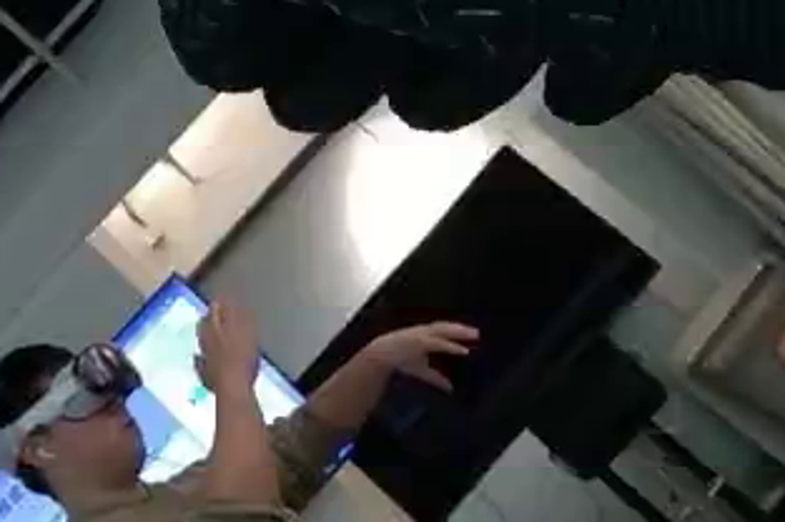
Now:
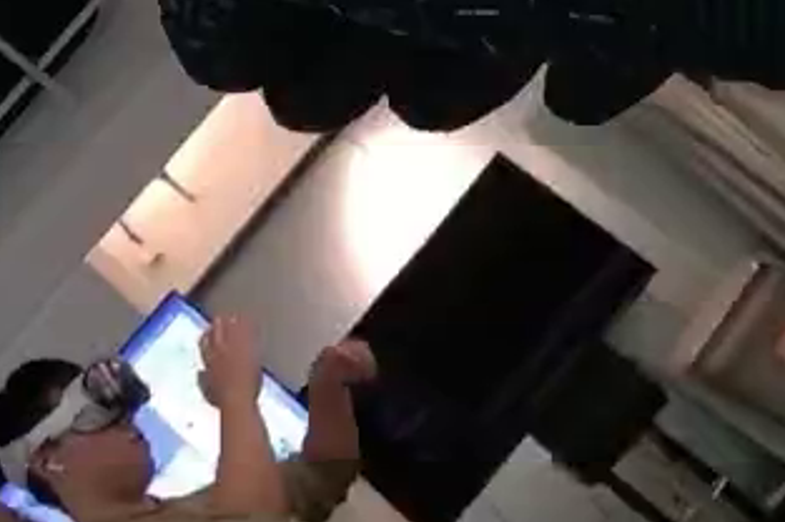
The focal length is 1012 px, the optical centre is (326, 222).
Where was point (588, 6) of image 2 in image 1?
on the gripper
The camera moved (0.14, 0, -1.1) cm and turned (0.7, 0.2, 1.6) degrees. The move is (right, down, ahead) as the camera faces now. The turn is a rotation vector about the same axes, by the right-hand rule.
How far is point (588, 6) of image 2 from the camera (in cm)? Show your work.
Same point in image 1: it moves with the camera, so can't triangulate
Estimated depth ≈ 6.5 cm
